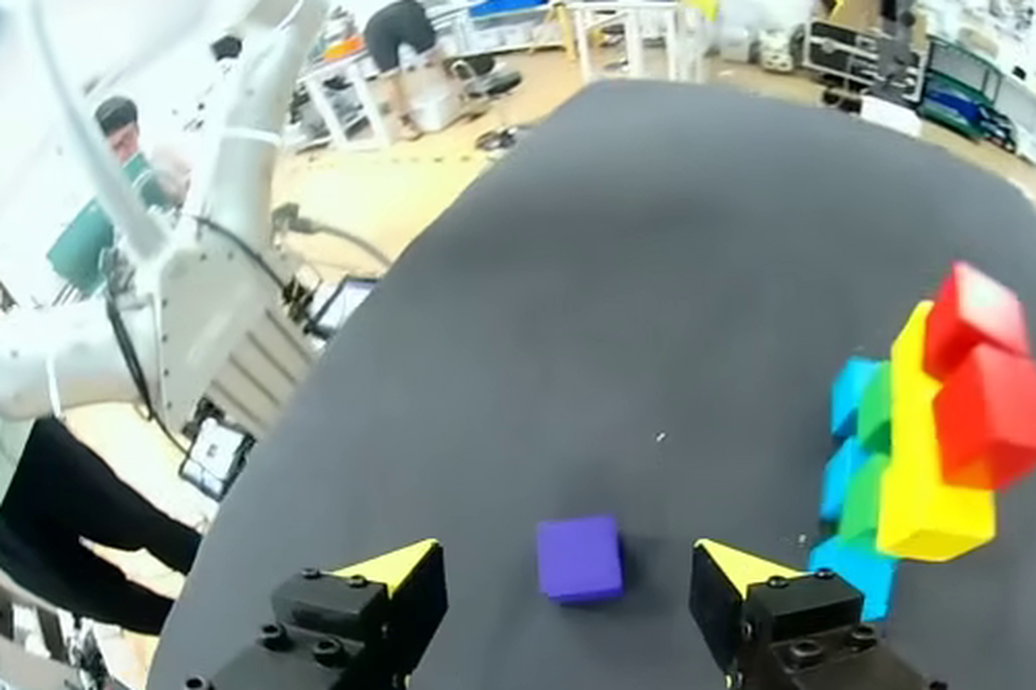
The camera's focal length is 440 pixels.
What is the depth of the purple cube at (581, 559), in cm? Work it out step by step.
Physical size ≈ 3.0 cm
Edge pixels: (539, 564), (618, 556)
Apparent size = sqrt((618 - 539)^2 + (564 - 556)^2) = 79 px
Depth = focal length * physical size / apparent size = 440 * 3.0 / 79 = 16.7 cm
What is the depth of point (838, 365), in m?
0.222
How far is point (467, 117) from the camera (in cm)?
248.4
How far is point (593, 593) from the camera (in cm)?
15.3
